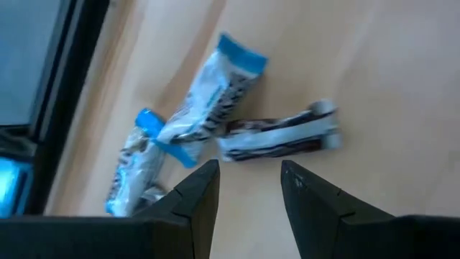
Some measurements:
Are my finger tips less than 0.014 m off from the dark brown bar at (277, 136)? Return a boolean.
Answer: False
